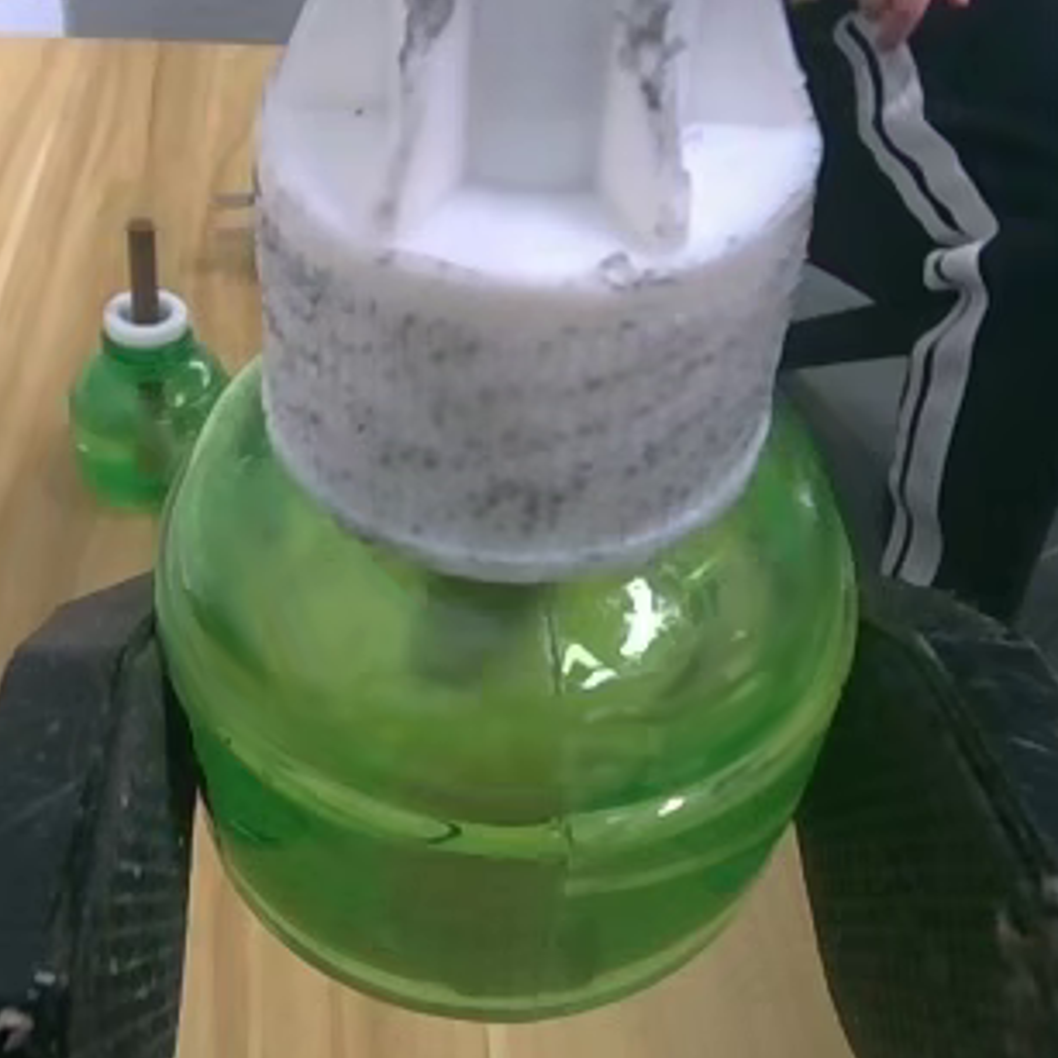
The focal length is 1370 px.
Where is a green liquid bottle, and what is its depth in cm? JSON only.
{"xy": [497, 797], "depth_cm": 6.9}
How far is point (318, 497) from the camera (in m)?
0.065
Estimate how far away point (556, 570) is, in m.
0.062
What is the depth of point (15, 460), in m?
0.379
